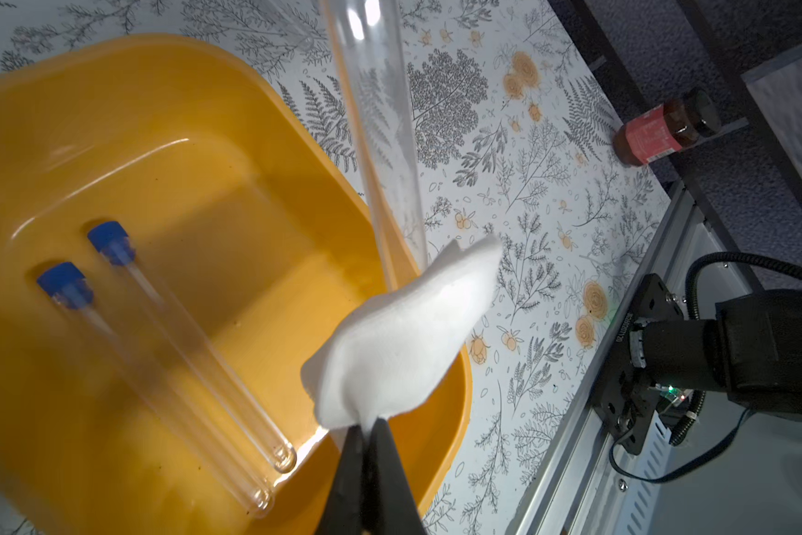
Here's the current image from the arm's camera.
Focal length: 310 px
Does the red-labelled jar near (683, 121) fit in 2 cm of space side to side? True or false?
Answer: false
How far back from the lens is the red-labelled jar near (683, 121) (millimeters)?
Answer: 357 mm
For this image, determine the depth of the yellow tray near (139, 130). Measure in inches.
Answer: 6.9 in
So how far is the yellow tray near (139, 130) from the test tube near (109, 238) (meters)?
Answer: 0.060 m
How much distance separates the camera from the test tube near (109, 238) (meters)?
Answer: 0.160 m
